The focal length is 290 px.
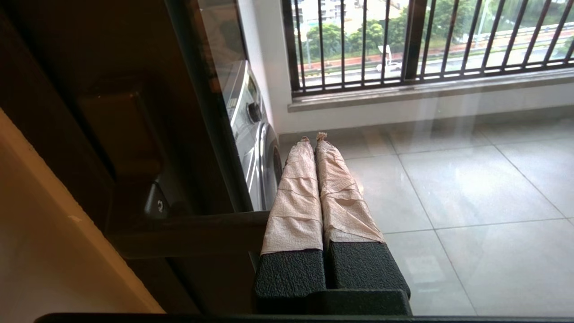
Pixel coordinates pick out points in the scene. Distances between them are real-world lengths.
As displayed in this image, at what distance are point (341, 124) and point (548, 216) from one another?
3.804ft

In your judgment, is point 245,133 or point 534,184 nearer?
point 245,133

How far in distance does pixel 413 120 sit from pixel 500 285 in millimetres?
1067

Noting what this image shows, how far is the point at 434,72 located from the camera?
1829mm

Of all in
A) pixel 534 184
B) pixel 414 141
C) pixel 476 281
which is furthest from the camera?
pixel 414 141

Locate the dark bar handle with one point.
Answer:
(192, 229)

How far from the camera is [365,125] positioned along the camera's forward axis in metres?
1.912

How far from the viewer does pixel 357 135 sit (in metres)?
1.966

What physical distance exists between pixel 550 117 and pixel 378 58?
1.202m

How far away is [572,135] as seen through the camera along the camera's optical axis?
1730 millimetres

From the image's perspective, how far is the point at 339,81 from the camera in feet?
6.155

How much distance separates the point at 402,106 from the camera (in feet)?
5.981

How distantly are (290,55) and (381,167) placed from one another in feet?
2.852

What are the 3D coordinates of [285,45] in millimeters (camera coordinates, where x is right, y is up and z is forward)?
(-16, 675, 1636)

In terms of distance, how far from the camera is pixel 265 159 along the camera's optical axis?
86.4 cm

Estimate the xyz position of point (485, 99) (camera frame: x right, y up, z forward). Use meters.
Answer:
(1.222, 0.402, 1.783)

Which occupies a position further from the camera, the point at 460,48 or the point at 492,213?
the point at 460,48

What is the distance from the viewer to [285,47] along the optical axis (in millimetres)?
1634
